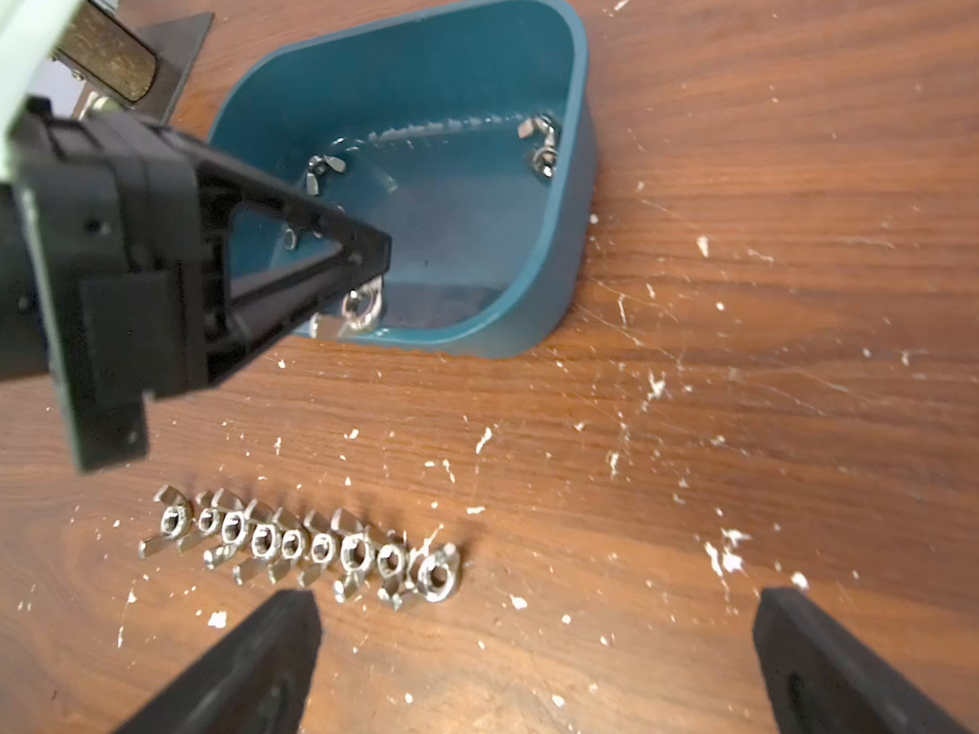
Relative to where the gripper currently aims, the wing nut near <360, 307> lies 67 mm left and 10 mm up.
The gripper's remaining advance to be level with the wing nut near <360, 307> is 126 mm.
